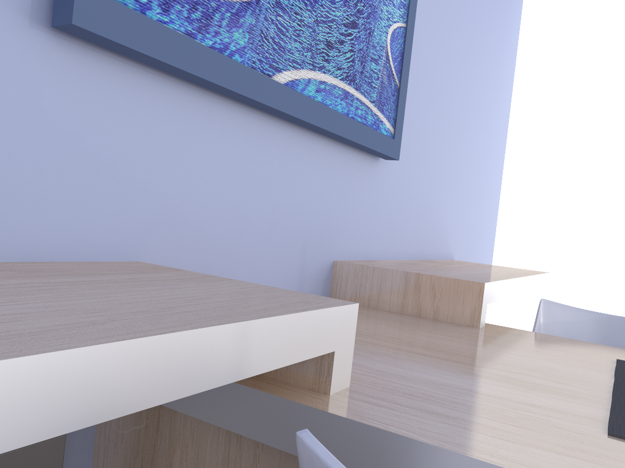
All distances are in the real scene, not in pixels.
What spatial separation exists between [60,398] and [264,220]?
0.98 meters

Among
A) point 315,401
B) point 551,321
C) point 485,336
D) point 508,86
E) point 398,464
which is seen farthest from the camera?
point 508,86

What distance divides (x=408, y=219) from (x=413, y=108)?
436 mm

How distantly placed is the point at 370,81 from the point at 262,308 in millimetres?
1128

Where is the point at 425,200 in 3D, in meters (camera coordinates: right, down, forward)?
(0.48, -0.14, 2.32)

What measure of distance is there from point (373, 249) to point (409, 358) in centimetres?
94

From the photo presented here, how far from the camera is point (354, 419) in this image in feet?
2.13

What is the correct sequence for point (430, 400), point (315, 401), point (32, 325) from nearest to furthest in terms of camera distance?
point (32, 325) → point (315, 401) → point (430, 400)

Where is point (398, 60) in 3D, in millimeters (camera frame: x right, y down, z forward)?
(281, -568, 1764)

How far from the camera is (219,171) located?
3.87 feet

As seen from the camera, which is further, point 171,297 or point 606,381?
point 606,381

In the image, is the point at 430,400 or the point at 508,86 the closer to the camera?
the point at 430,400

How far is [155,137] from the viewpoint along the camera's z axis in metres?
1.02

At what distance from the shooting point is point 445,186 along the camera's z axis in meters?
2.53

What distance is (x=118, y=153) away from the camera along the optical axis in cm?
95

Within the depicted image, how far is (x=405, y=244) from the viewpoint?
2.18m

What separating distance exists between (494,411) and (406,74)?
134 cm

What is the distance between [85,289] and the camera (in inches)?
25.0

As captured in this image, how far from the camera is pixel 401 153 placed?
204 cm

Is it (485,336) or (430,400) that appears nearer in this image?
(430,400)

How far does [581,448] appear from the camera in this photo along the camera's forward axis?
0.64 meters

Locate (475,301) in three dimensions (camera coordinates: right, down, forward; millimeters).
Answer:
(435, 180, 1448)

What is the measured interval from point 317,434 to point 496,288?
41.0 inches
